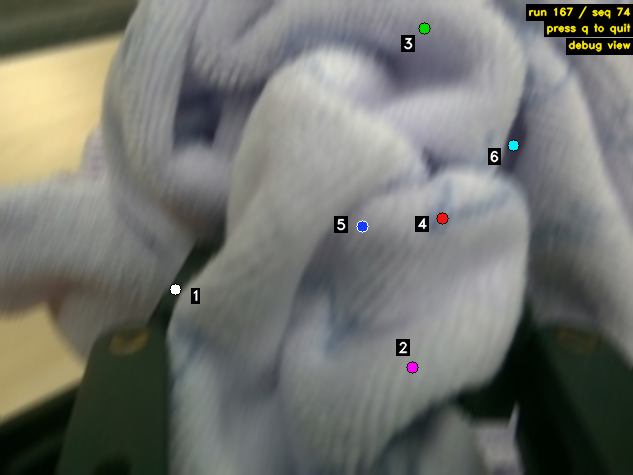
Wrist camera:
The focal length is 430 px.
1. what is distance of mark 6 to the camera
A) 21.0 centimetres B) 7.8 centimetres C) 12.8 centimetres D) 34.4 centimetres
B
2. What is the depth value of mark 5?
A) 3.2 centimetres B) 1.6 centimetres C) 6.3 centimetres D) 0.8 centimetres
C
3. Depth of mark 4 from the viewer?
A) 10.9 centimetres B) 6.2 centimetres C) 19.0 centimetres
B
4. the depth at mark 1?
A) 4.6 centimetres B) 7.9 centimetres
B
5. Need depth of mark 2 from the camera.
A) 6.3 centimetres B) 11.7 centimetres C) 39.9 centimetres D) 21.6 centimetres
A
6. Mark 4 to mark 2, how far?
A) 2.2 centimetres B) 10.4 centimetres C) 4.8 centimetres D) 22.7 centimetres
A
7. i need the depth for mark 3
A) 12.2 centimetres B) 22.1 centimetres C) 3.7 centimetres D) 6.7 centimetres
D
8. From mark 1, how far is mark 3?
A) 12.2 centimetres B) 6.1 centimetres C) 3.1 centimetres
B
